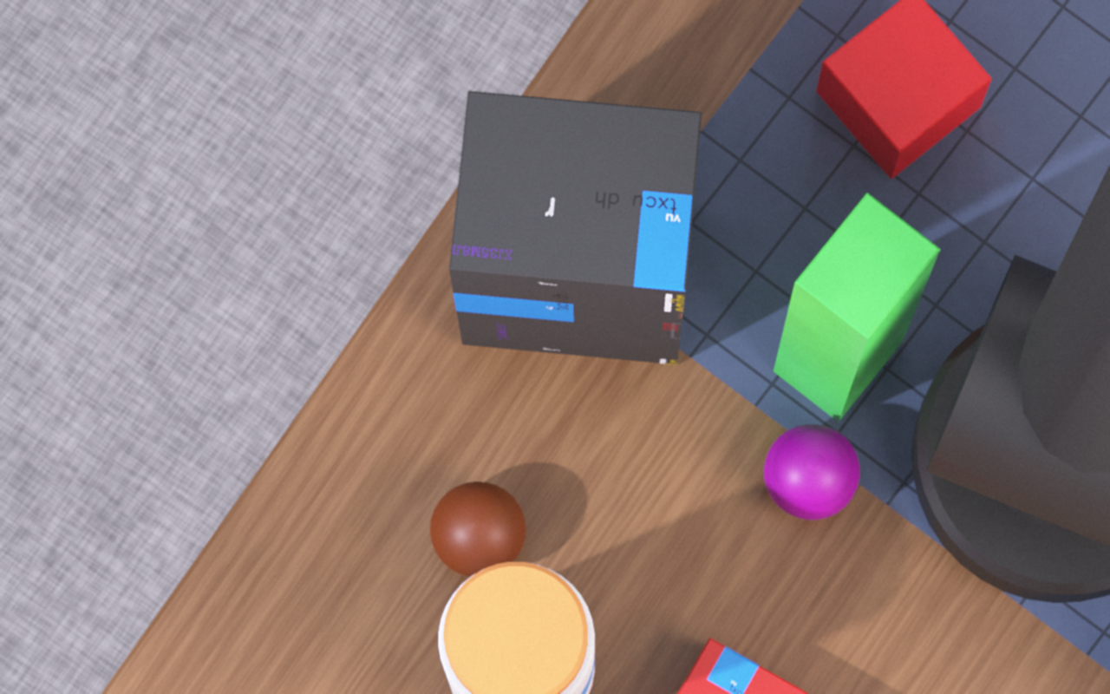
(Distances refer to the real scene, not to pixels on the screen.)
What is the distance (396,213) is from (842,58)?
90.2cm

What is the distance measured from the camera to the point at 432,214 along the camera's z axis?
2508 mm

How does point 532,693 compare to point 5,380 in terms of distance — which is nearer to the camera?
point 532,693

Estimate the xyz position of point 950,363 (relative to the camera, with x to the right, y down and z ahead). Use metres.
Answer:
(0.163, 0.007, 1.626)

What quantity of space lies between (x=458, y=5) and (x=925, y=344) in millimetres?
926

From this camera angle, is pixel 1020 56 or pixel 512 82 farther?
pixel 512 82

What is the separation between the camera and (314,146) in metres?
2.517

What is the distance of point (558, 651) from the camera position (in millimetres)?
1517

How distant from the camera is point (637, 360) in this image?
5.443 feet

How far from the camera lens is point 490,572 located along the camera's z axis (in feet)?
4.997

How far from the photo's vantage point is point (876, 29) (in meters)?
1.636

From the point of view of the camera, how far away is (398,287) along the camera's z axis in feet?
5.476

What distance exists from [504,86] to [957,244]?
2.908 ft

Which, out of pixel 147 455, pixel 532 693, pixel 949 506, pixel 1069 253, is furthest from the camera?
pixel 147 455

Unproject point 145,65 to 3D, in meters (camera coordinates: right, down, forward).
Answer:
(-0.264, -0.181, 2.528)

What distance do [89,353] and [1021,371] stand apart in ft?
3.643

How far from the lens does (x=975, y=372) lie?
1495 mm
